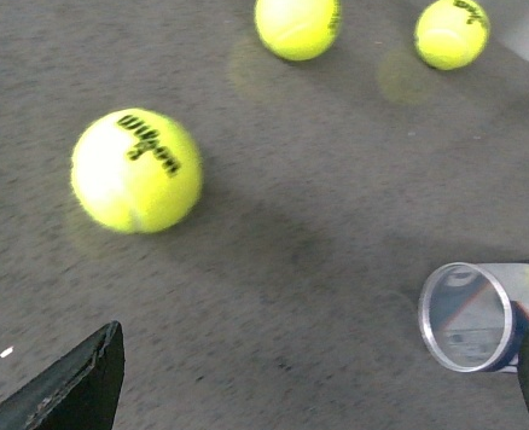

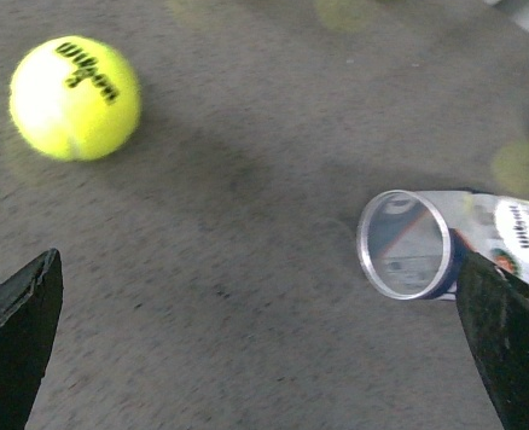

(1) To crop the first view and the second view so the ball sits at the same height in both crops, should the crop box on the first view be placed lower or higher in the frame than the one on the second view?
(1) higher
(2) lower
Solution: 2
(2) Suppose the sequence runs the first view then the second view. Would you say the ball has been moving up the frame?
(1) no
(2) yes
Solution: 2
